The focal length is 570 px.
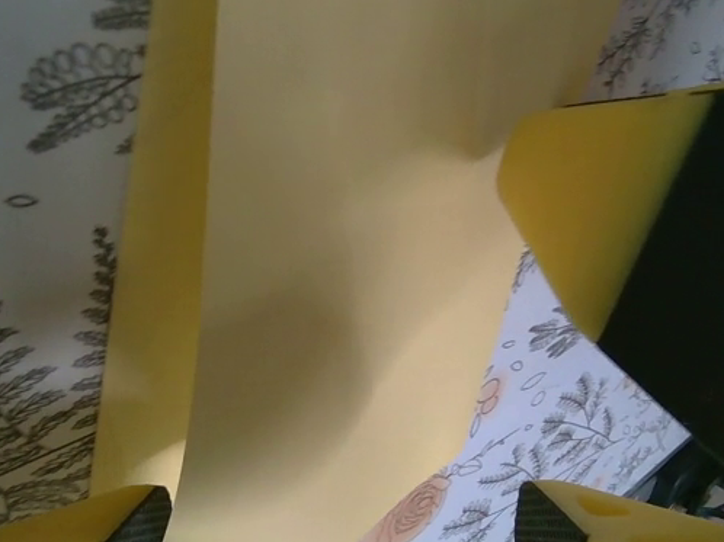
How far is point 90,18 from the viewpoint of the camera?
0.065 m

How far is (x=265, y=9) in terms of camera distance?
7.7 cm

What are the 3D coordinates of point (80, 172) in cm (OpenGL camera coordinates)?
(-3.6, 1.3, -7.1)

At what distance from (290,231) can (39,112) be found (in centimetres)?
4.0

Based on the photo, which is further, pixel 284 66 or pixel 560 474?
pixel 560 474

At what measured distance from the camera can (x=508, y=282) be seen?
140 mm

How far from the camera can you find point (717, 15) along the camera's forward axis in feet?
0.506

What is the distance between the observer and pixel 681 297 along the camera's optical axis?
0.076 metres

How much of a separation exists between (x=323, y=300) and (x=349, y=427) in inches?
1.36

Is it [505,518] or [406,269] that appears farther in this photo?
[505,518]

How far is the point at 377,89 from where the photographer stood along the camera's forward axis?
0.092 meters

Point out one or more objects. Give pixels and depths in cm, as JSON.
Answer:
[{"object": "sheet", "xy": [329, 241], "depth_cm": 9.8}]

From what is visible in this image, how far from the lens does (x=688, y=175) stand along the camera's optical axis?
0.073m

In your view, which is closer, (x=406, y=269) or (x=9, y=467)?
(x=9, y=467)

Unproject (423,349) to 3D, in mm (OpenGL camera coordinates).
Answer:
(14, -18, -129)

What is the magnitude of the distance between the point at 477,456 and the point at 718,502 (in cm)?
32.4

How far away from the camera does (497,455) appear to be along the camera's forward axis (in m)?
0.184
